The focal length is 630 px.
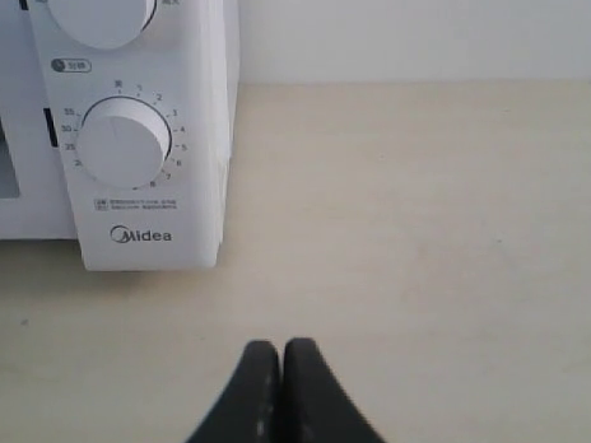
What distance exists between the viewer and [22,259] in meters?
0.426

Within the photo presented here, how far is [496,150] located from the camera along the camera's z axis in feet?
1.840

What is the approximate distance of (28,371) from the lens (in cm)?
34.4

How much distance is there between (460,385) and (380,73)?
0.415 meters

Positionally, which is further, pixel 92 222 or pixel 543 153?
pixel 543 153

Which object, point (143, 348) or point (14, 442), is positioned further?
point (143, 348)

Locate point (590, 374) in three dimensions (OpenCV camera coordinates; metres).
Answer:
(0.160, 0.083, 0.348)

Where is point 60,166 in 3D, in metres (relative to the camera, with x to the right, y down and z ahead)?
(-0.142, -0.033, 0.378)

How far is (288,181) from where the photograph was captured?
514 mm

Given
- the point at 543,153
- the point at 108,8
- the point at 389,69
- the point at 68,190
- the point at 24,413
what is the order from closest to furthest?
the point at 108,8 < the point at 24,413 < the point at 68,190 < the point at 543,153 < the point at 389,69

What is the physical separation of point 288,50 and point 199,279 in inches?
13.04

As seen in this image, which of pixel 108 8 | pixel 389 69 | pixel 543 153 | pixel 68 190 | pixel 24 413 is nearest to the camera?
pixel 108 8

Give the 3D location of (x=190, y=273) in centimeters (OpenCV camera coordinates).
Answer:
(-7.0, 3.4, 41.5)

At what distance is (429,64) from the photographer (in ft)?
2.197

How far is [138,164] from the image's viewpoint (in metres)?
0.325

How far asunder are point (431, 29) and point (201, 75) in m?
0.392

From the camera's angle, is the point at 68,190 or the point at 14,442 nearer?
the point at 14,442

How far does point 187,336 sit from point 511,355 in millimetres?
185

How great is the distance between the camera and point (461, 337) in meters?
0.369

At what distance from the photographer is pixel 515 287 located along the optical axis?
0.408 meters

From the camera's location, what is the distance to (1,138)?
453mm

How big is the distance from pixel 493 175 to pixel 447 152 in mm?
50

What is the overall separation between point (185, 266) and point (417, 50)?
1.289 ft
